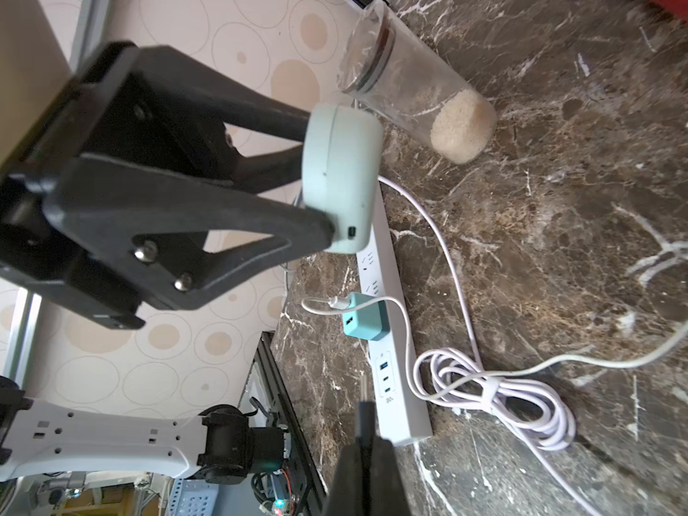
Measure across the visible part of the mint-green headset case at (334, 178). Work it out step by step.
True size ≈ 2.4 cm
Endpoints: (301, 174), (374, 184)
Size in pixels = √((374 - 301)² + (184 - 174)²) = 74 px
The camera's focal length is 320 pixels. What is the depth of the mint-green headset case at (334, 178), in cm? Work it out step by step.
Depth = focal length · true size / size in pixels = 320 · 2.4 / 74 = 10.4 cm
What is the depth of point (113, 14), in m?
0.511
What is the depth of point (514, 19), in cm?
33.7
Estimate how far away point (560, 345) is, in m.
0.231
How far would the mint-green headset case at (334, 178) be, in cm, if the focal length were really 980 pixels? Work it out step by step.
Depth = focal length · true size / size in pixels = 980 · 2.4 / 74 = 31.8 cm
